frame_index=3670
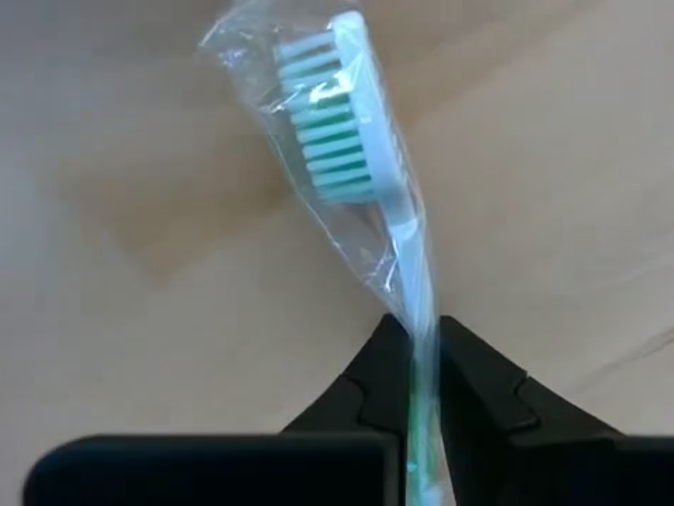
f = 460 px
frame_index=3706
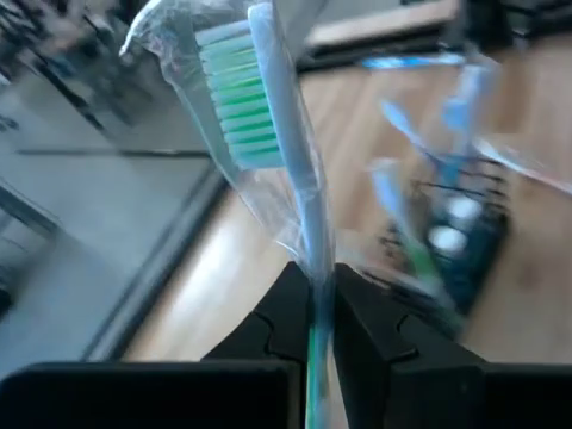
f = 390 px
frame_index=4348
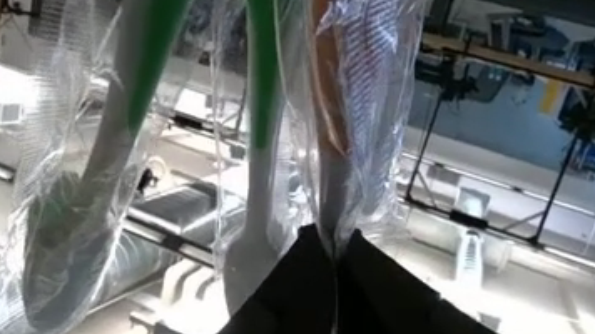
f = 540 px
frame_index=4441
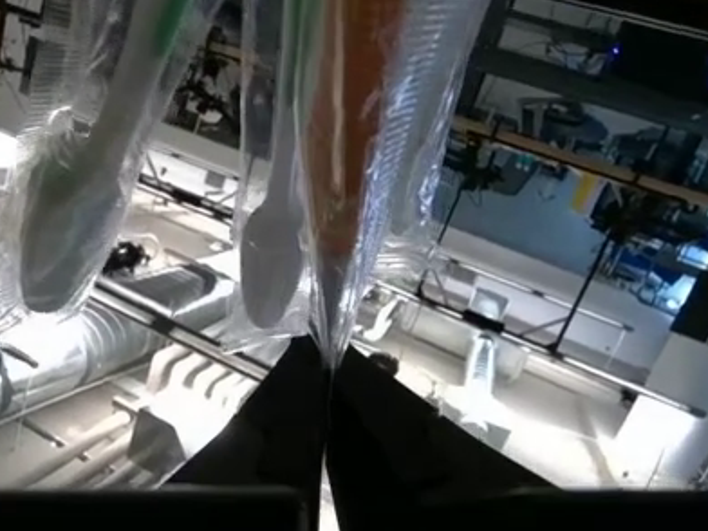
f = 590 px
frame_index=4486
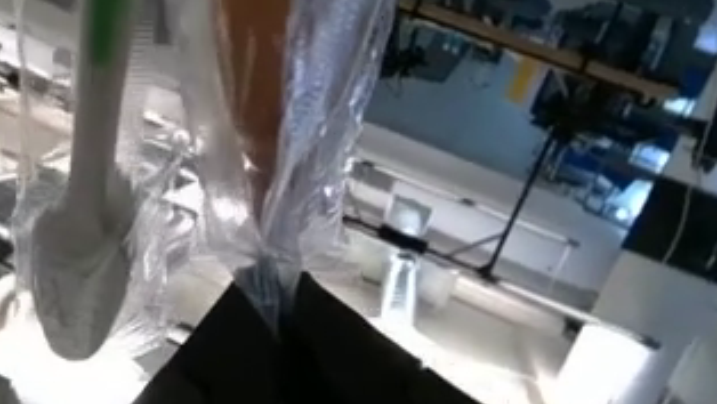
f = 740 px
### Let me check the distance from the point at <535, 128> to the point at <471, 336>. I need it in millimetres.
That's roughly 1886 millimetres.

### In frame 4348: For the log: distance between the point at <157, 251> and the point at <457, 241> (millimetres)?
I get 2202 millimetres.

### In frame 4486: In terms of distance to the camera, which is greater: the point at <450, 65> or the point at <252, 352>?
The point at <450, 65>, by depth.

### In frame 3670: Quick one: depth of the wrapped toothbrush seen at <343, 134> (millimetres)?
The camera is 89 millimetres from the wrapped toothbrush seen at <343, 134>.

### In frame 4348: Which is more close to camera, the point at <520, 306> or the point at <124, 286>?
That's the point at <124, 286>.

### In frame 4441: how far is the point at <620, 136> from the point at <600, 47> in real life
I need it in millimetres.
roughly 428 millimetres

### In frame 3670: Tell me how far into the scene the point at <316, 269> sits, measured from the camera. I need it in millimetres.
It's roughly 104 millimetres from the lens.

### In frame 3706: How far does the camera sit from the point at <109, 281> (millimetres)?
Depth: 2132 millimetres.

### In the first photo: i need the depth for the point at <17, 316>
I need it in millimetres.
It's about 100 millimetres away.

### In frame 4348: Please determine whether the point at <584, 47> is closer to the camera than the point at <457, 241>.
yes

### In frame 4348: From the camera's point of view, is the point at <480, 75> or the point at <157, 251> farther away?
The point at <157, 251> is further away.

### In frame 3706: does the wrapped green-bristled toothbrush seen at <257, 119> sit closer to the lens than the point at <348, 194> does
yes

